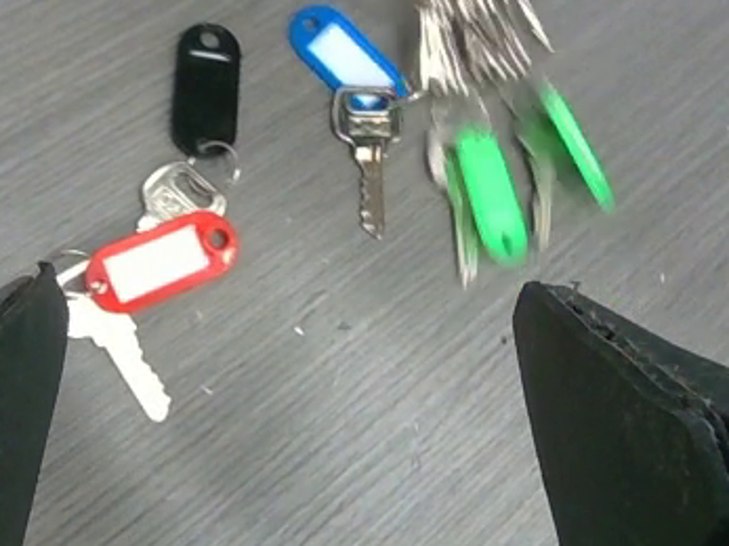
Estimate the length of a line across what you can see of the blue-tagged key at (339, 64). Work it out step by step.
Actual span ≈ 2.2 cm
Endpoints: (324, 79), (367, 39)
Span in pixels = √((367 − 324)² + (79 − 39)²) = 59 px
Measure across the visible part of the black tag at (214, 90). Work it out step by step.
Actual span ≈ 2.1 cm
Endpoints: (175, 88), (238, 92)
Span in pixels = √((238 − 175)² + (92 − 88)²) = 63 px
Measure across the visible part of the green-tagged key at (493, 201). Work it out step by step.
Actual span ≈ 5.2 cm
Endpoints: (469, 129), (515, 266)
Span in pixels = √((515 − 469)² + (266 − 129)²) = 145 px
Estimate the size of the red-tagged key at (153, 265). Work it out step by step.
Actual span ≈ 4.8 cm
Endpoints: (90, 292), (235, 231)
Span in pixels = √((235 − 90)² + (292 − 231)²) = 157 px
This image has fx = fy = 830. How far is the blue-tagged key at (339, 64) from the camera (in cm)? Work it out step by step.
Distance from the camera = focal length × actual span ÷ span in pixels = 830 × 2.2 ÷ 59 = 30.9 cm
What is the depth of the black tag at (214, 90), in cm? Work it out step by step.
Distance from the camera = focal length × actual span ÷ span in pixels = 830 × 2.1 ÷ 63 = 27.7 cm
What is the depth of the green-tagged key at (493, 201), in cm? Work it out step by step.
Distance from the camera = focal length × actual span ÷ span in pixels = 830 × 5.2 ÷ 145 = 29.8 cm
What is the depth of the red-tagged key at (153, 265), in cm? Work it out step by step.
Distance from the camera = focal length × actual span ÷ span in pixels = 830 × 4.8 ÷ 157 = 25.4 cm
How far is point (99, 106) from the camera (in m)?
0.26
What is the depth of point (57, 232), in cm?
25.0
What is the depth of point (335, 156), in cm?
28.3
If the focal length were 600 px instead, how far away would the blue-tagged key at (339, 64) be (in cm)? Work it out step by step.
Distance from the camera = focal length × actual span ÷ span in pixels = 600 × 2.2 ÷ 59 = 22.4 cm
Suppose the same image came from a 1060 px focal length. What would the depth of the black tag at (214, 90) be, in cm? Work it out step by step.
Distance from the camera = focal length × actual span ÷ span in pixels = 1060 × 2.1 ÷ 63 = 35.3 cm
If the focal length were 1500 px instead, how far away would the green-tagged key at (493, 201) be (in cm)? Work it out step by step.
Distance from the camera = focal length × actual span ÷ span in pixels = 1500 × 5.2 ÷ 145 = 53.8 cm
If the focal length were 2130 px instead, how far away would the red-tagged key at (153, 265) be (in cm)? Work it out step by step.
Distance from the camera = focal length × actual span ÷ span in pixels = 2130 × 4.8 ÷ 157 = 65.1 cm
